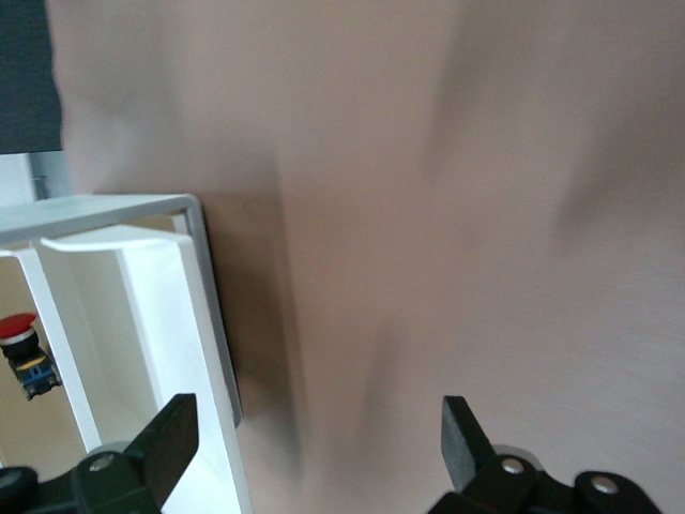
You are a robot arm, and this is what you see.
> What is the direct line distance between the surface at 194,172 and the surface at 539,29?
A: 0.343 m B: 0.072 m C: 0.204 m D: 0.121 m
A
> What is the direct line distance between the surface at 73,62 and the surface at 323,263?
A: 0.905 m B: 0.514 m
B
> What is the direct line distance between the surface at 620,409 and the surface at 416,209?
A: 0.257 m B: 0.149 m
B
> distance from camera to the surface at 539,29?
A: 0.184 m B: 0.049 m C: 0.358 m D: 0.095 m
A
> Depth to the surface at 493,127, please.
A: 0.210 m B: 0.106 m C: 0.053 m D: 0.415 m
A
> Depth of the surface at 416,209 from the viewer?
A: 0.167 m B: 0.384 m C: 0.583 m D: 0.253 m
D
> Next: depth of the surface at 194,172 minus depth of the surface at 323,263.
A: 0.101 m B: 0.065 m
A
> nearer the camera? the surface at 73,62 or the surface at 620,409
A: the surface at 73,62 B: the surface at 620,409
B
